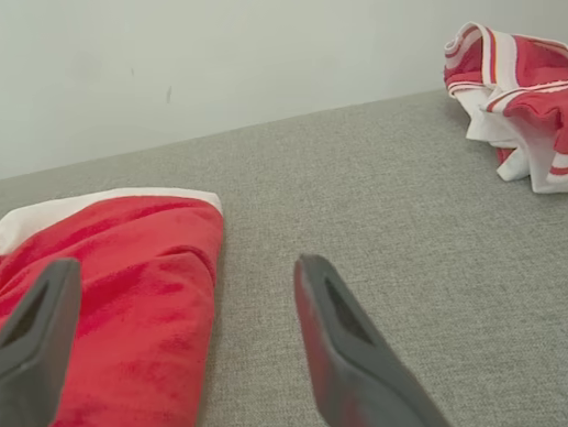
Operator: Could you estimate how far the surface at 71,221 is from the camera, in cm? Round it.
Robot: Around 27 centimetres
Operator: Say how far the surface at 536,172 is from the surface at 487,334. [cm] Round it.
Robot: Around 11 centimetres
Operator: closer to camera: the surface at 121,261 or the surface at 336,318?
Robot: The surface at 336,318
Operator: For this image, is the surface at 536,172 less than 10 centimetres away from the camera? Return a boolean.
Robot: False
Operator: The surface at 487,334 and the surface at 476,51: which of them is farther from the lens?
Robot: The surface at 476,51
